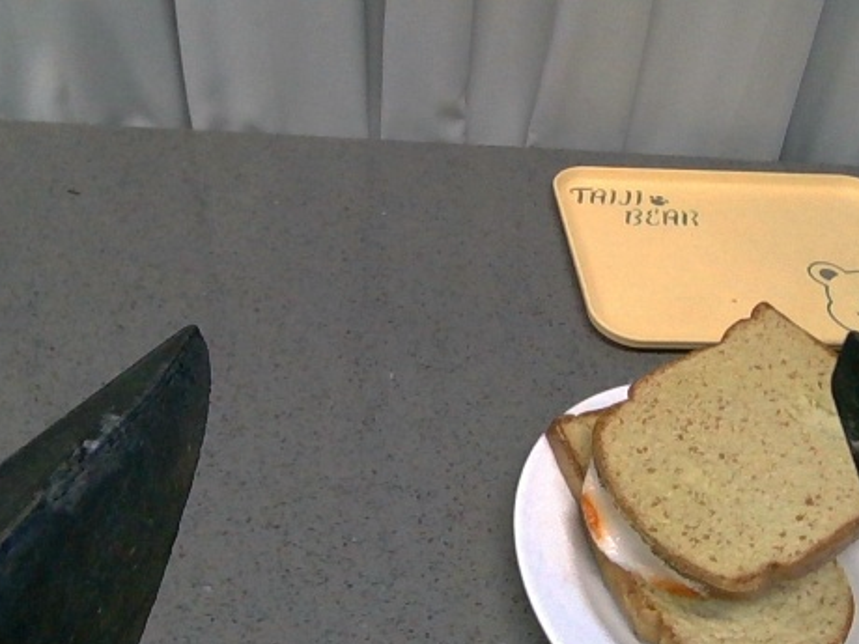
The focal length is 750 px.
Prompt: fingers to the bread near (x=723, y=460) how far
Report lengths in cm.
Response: ~28.5 centimeters

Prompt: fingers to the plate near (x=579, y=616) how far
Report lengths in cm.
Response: ~27.3 centimeters

